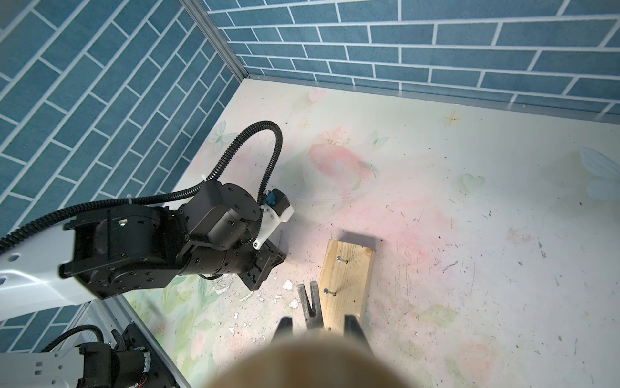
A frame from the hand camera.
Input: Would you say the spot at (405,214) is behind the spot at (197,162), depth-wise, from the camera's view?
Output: nope
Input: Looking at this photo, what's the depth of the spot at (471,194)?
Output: 38.1 centimetres
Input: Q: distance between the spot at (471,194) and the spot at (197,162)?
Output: 72.1 centimetres
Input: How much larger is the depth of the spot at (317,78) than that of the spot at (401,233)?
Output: 24.0 centimetres
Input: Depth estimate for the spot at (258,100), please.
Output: 69.0 centimetres
